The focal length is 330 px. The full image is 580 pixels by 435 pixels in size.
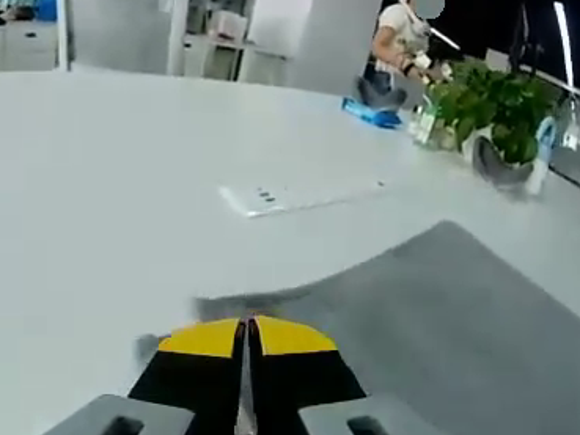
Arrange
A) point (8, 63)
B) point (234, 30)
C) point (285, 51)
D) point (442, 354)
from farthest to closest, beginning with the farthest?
1. point (285, 51)
2. point (234, 30)
3. point (8, 63)
4. point (442, 354)

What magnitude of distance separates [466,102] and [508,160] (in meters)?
0.18

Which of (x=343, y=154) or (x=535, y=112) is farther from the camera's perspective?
(x=535, y=112)

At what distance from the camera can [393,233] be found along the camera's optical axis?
34.9 cm

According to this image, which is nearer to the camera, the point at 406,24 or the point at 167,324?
the point at 167,324

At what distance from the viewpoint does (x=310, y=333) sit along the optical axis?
0.10 m

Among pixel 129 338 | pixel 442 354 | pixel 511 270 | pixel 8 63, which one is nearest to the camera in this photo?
pixel 129 338

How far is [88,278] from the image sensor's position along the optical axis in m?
0.18

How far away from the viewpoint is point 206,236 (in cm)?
25.8

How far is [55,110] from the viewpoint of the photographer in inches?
15.04

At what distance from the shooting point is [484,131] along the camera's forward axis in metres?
0.70

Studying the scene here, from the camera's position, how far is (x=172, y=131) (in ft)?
1.42

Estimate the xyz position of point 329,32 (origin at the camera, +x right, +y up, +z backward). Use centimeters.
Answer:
(44.3, 189.0, -305.0)

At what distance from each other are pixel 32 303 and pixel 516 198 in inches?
32.79

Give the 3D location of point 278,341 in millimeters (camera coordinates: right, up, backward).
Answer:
(-3, -37, -94)

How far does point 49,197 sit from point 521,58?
94.46 inches

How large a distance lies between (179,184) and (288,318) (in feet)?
0.59

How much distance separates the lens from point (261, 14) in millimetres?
3377

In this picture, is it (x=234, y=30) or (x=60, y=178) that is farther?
(x=234, y=30)

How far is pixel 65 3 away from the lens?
67.5cm

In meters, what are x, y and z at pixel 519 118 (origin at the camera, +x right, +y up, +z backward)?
(0.574, 0.214, -0.652)

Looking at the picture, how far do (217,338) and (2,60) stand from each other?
8.285 feet
